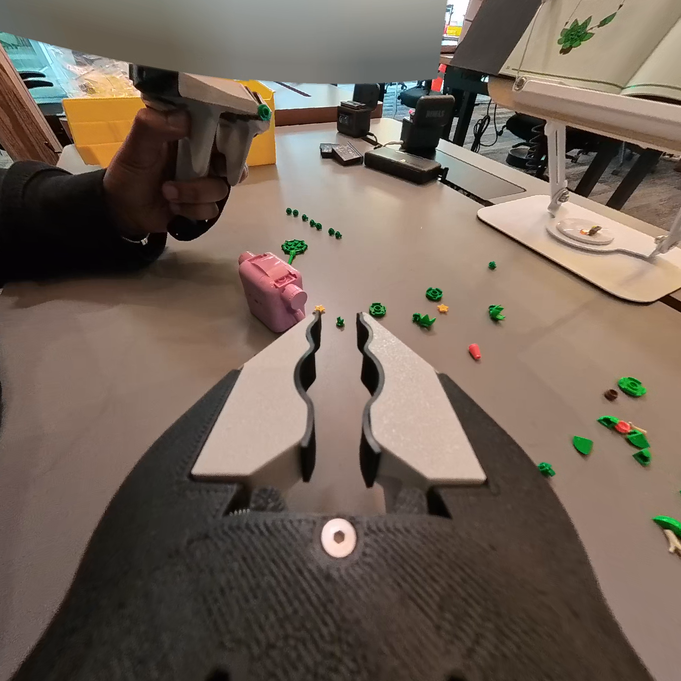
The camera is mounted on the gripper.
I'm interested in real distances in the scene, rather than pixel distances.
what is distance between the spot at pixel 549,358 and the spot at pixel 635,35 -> They're about 27.2 centimetres apart.
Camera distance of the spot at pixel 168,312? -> Approximately 25.8 centimetres.
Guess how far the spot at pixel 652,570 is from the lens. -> Maybe 14.3 centimetres.
